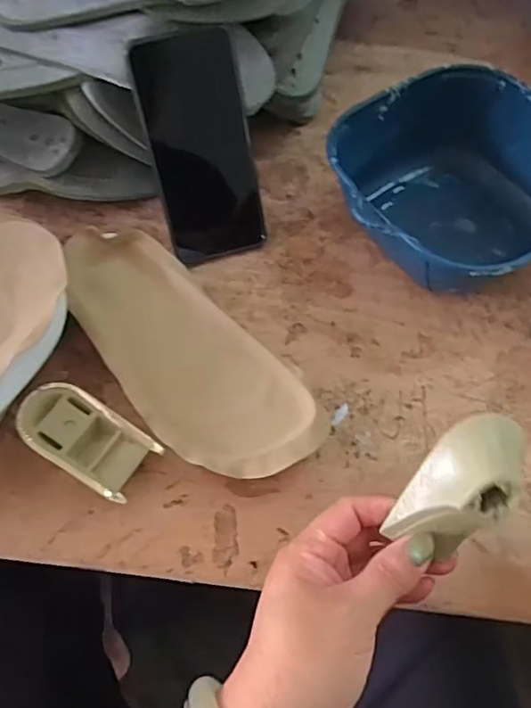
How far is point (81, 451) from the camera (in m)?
0.362
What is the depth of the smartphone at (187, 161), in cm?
43.4
